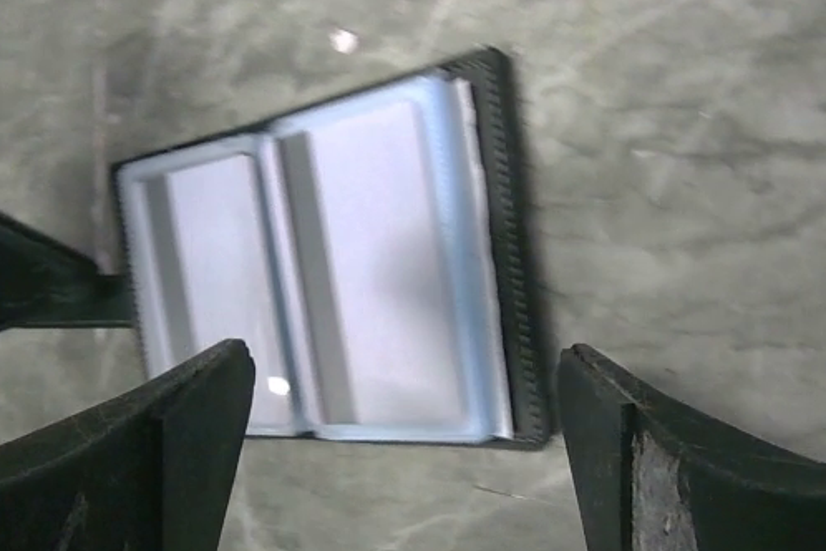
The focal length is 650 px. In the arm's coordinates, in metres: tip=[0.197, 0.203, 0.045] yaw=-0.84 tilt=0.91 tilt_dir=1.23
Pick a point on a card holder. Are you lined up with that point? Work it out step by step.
Card holder: pixel (344, 233)
Going straight down, the gripper lands at: (465, 333)
Gap right in the picture ~ -0.038 m
Gap up in the picture ~ 0.026 m
Picture right, in the arm's axes = (cos(yaw), sin(yaw)) = (cos(-0.84), sin(-0.84)) = (0.667, -0.745)
Picture up, in the arm's axes = (-sin(yaw), cos(yaw)) = (0.745, 0.667)
Move = gap right * picture right + gap up * picture up = -0.038 * (0.667, -0.745) + 0.026 * (0.745, 0.667) = (-0.006, 0.046) m
New position = tip + move = (0.197, 0.203) + (-0.006, 0.046) = (0.191, 0.249) m
Length of the move = sqrt((-0.006)**2 + 0.046**2) = 0.046 m
Lined up (within 0.02 m)? 0.046 >= 0.02, so no
